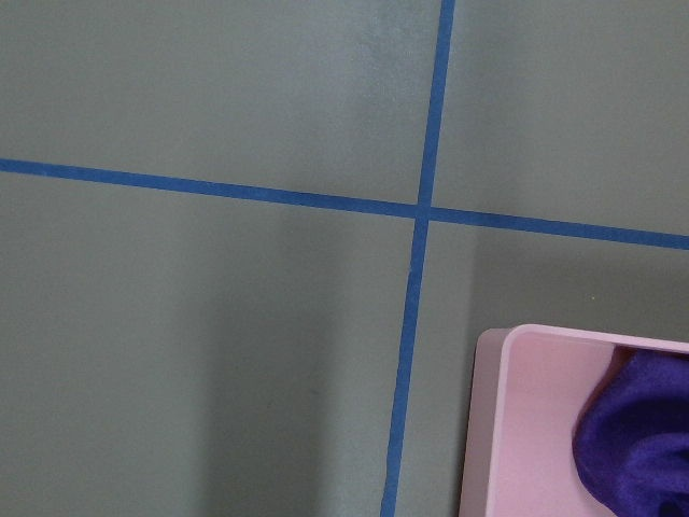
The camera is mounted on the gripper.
distance from camera to the spot at pixel (282, 348)?
A: 37cm
B: 75cm
Answer: A: 37cm
Tell me the distance from the camera to the spot at pixel (8, 488).
A: 80cm
B: 37cm
C: 17cm
D: 8cm
Answer: B: 37cm
Estimate how far from the lens the spot at pixel (599, 60) is.
A: 60cm
B: 37cm
Answer: B: 37cm
Please determine how far apart the spot at pixel (205, 29) and the spot at pixel (124, 43) are.
A: 21cm
B: 6cm
C: 4cm
D: 12cm
Answer: B: 6cm
Estimate the distance between the camera and the spot at pixel (205, 29).
A: 21cm
B: 38cm
Answer: B: 38cm
How far is the spot at pixel (466, 344) from me, looking through this camera?
A: 111cm
B: 63cm
C: 21cm
D: 36cm
Answer: D: 36cm
I want to know how far the spot at pixel (282, 348) is from the spot at pixel (466, 344).
A: 23cm
B: 13cm
Answer: B: 13cm
